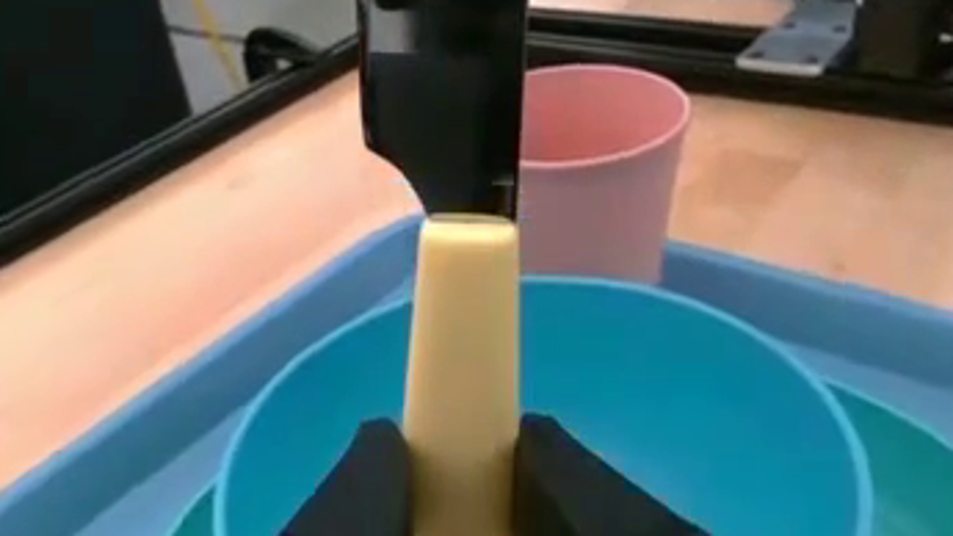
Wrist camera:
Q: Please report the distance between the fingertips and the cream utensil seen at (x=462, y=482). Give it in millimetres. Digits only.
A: 11
